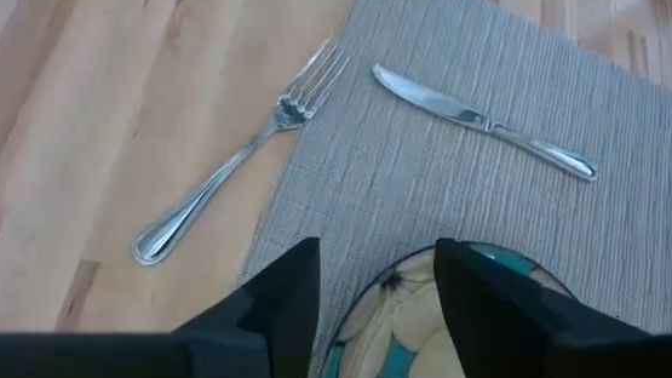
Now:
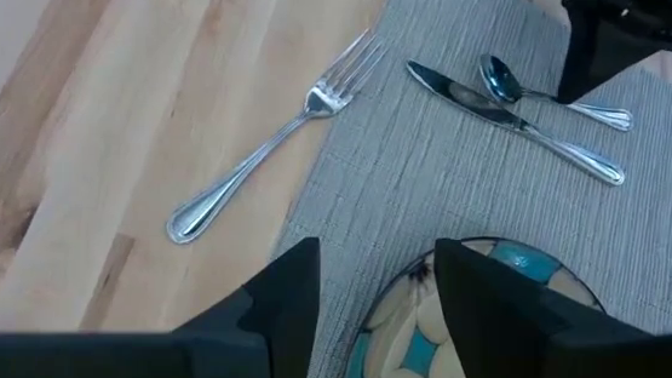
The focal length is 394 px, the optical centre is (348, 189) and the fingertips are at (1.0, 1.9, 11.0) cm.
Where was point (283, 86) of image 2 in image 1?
[248, 100]
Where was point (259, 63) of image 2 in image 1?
[222, 79]
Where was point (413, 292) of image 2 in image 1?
[387, 301]
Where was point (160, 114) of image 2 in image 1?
[122, 135]
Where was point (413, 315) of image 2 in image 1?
[388, 324]
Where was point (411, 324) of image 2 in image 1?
[386, 333]
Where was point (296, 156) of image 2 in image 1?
[263, 170]
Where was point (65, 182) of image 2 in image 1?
[25, 211]
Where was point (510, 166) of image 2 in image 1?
[483, 168]
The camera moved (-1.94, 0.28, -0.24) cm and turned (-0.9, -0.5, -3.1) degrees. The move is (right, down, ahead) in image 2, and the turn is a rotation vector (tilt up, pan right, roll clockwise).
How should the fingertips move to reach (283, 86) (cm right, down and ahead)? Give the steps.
Same point in image 1: (248, 100)
Lens distortion: small
Without the rotation = (248, 100) rotated by (0.9, 0.5, 3.1) degrees = (256, 88)
Parallax in x = 256 - 283 = -27 px
Pixels from centre = 256 - 348 = -92 px
Depth = (focal length * move right - pixels from centre * move ahead) / parallax = (394 * (-1.94) - (-92) * (-0.24)) / (-27) = (-764.36 - 22.08) / (-27) = -786.44 / (-27) = 29.1 cm
Right of the camera = (x - centre x) * depth / focal length = (283 - 348) * 29.1 / 394 = -4.8 cm
Down from the camera = (y - centre y) * depth / focal length = (86 - 189) * 29.1 / 394 = -7.6 cm
Offset = (right, down, depth) - fingertips = (-4.8, -7.6, 29.1) - (1.0, 1.9, 11.0) = (-5.8, -9.5, 18.1) cm
Would closing now pinch that exact spot? no
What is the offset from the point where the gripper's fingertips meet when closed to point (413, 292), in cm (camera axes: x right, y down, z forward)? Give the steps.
Same point in image 1: (387, 301)
Lens distortion: small
Without the rotation = (387, 301) rotated by (0.9, 0.5, 3.1) degrees = (384, 296)
Parallax in x = 384 - 413 = -29 px
Pixels from centre = 384 - 348 = 36 px
Depth = (focal length * move right - pixels from centre * move ahead) / parallax = (394 * (-1.94) - 36 * (-0.24)) / (-29) = (-764.36 - (-8.64)) / (-29) = -755.72 / (-29) = 26.1 cm
Right of the camera = (x - centre x) * depth / focal length = (413 - 348) * 26.1 / 394 = 4.3 cm
Down from the camera = (y - centre y) * depth / focal length = (292 - 189) * 26.1 / 394 = 6.8 cm
Offset = (right, down, depth) - fingertips = (4.3, 6.8, 26.1) - (1.0, 1.9, 11.0) = (3.3, 4.9, 15.1) cm
Would closing now pinch that exact spot? no
